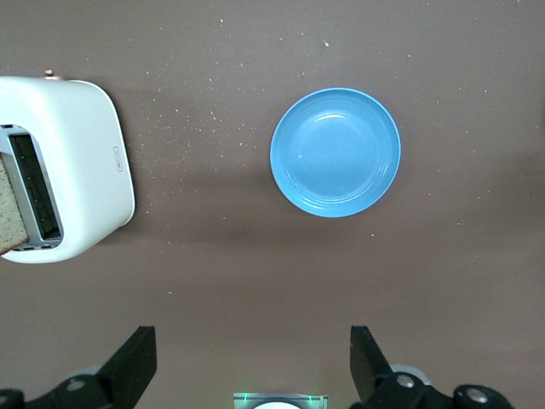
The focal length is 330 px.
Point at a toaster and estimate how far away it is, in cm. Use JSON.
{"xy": [63, 152], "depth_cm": 37.6}
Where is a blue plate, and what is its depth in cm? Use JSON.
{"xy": [335, 146], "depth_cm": 51.5}
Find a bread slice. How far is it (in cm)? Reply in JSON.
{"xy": [14, 236], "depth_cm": 38.3}
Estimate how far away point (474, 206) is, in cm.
54.8
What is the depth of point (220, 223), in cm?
56.6
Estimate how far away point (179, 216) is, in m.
0.563
